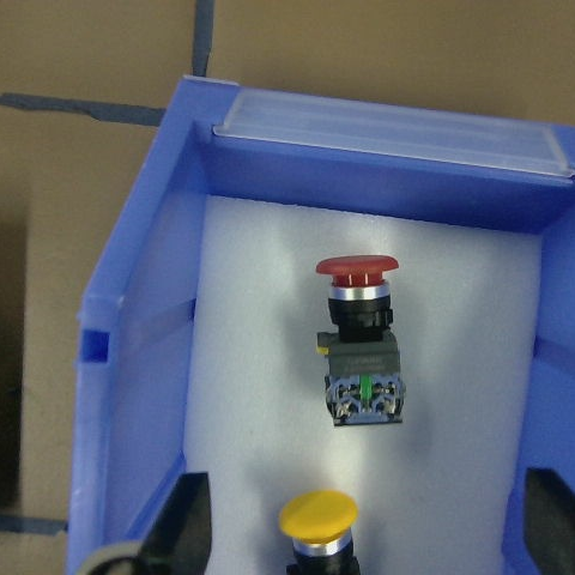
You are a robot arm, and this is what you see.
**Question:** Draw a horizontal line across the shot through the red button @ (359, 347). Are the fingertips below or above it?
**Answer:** Below

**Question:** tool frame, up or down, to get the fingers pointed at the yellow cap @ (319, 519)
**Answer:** Down

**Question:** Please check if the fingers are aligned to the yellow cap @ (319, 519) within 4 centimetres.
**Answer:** No

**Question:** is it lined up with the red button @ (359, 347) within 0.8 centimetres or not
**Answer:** No

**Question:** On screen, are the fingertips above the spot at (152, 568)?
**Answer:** Yes

